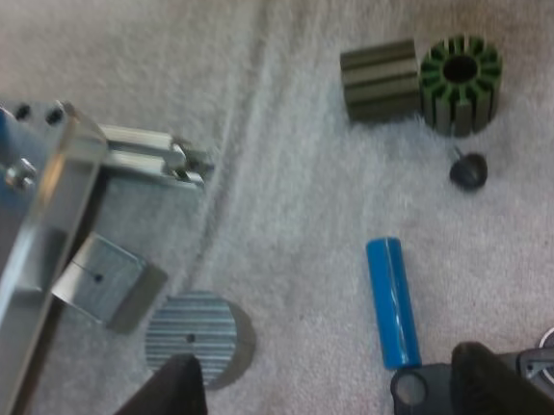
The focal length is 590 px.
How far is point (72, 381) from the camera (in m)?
0.33
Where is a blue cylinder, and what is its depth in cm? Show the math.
Location: (393, 302)
Opposite edges: (381, 238), (403, 367)
Size in the image = √((403 − 381)² + (367 − 238)²) = 131 px
Actual size ≈ 6.4 cm
Distance = focal length × actual size ÷ size in the image = 590 × 6.4 ÷ 131 = 28.8 cm
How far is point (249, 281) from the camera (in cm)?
32.6
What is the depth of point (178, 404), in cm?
9.5
